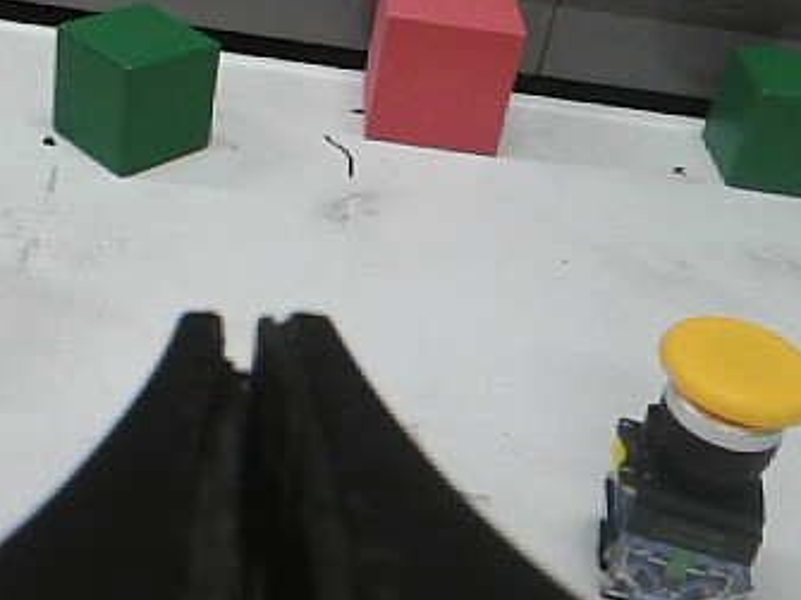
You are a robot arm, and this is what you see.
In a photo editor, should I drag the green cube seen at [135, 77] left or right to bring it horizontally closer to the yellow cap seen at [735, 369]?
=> right
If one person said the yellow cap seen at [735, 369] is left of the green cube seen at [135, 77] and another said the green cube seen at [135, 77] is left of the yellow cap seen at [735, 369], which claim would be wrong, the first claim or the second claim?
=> the first claim
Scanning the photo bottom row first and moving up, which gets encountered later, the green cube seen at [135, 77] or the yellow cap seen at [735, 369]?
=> the green cube
